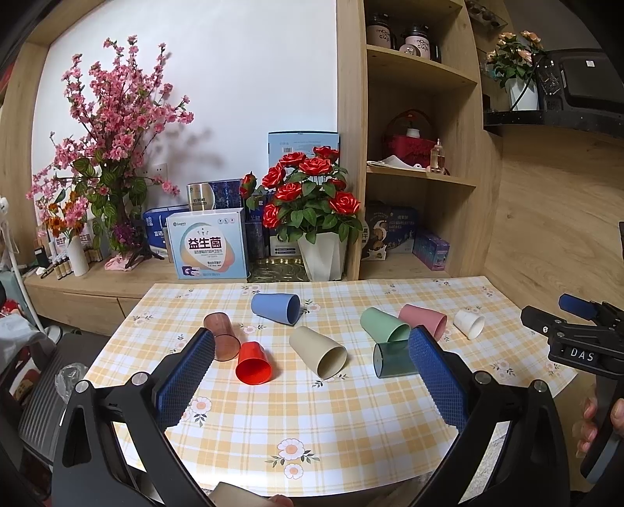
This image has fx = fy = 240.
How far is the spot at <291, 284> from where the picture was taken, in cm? 72.5 cm
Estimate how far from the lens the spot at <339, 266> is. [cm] 75.4 cm
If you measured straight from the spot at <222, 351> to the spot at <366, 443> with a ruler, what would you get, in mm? 308 mm
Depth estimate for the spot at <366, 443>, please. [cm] 27.4 cm
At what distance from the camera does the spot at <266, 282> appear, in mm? 792 mm
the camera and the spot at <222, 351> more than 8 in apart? yes
